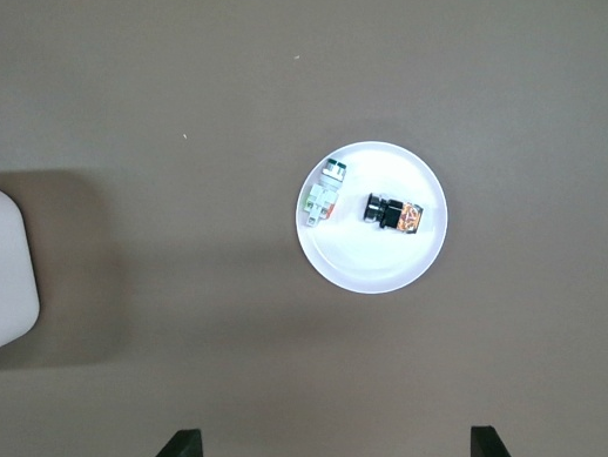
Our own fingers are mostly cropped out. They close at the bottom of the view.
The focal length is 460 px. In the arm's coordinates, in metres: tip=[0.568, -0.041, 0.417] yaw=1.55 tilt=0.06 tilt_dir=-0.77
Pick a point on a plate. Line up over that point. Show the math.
Plate: pixel (359, 256)
Where the gripper would land: (367, 265)
Error right in the picture ≈ -0.010 m
Error up in the picture ≈ 0.012 m
Picture right, in the arm's axes = (cos(yaw), sin(yaw)) = (cos(1.55), sin(1.55)) = (0.021, 1.000)
Picture up, in the arm's axes = (-sin(yaw), cos(yaw)) = (-1.000, 0.021)
Move = error right × picture right + error up × picture up = -0.010 × (0.021, 1.000) + 0.012 × (-1.000, 0.021) = (-0.012, -0.010) m
New position = tip + move = (0.568, -0.041) + (-0.012, -0.010) = (0.556, -0.051) m
Distance to move = √((-0.012)² + (-0.010)²) = 0.016 m
Lined up before the move (within 0.02 m)? 0.016 < 0.02, so yes
